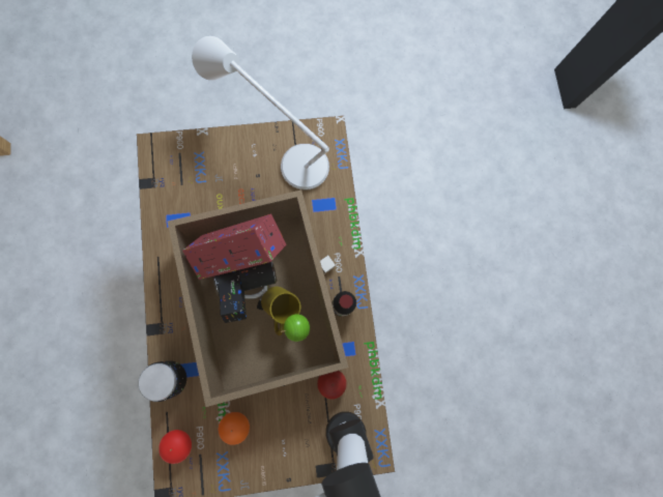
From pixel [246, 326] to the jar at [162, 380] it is 0.23 m.
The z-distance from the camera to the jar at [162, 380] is 1.03 m.
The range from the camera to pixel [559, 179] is 1.98 m.
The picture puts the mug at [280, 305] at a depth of 1.16 m.
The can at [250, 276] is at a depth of 1.03 m.
